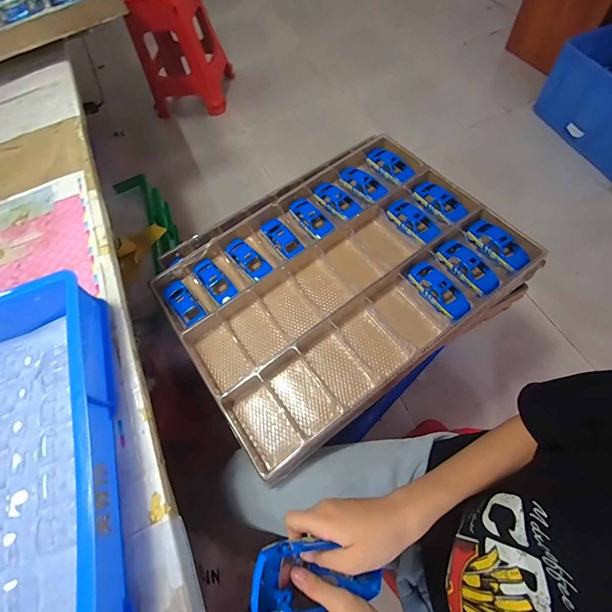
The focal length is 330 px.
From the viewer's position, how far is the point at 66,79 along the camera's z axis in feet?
2.530

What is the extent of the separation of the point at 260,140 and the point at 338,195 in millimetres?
1326

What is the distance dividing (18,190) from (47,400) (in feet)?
1.497

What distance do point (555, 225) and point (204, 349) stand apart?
6.180ft

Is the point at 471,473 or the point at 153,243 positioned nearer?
the point at 471,473

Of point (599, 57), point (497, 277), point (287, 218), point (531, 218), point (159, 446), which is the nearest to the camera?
point (159, 446)

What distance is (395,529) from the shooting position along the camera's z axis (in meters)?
0.306

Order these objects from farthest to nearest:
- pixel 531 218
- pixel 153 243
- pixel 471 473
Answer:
1. pixel 531 218
2. pixel 153 243
3. pixel 471 473

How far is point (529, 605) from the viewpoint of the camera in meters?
0.273

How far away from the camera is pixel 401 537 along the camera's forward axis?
0.302 meters

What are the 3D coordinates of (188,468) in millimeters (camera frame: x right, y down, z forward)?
(-285, 395, 802)

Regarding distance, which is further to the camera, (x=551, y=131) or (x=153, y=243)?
(x=551, y=131)

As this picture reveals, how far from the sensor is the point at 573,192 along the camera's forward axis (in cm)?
156.7

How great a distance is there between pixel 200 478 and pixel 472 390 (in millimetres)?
878

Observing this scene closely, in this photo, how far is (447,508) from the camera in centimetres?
31.5

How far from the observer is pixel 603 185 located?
1459mm

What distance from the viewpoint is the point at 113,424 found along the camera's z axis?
1.329 ft

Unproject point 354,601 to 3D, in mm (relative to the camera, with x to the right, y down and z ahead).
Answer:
(42, 255, 285)

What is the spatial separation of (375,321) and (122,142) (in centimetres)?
192.0

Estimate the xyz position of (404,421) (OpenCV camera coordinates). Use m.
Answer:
(0.322, 0.378, 1.084)

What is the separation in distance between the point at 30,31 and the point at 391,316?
42.02 inches

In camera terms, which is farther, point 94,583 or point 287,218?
point 287,218

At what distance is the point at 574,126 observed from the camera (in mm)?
1468
